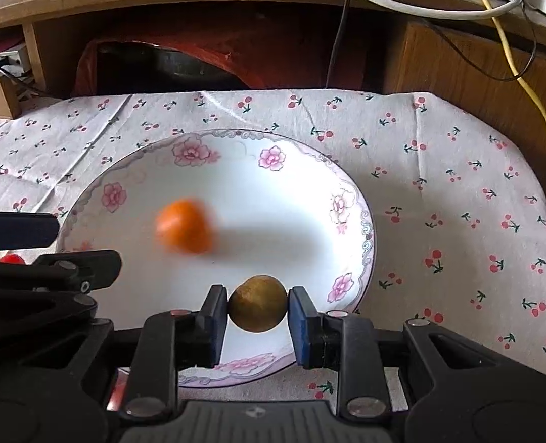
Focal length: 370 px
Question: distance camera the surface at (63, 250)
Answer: 19.3 centimetres

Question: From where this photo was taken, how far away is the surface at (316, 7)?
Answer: 43.3 centimetres

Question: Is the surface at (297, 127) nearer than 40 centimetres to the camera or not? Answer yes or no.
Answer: yes

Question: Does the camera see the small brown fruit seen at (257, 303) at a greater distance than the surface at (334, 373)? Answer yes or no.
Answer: no

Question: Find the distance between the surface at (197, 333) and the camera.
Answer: 9.9 centimetres

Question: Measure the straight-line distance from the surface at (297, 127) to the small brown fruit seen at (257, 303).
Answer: 21.5 centimetres

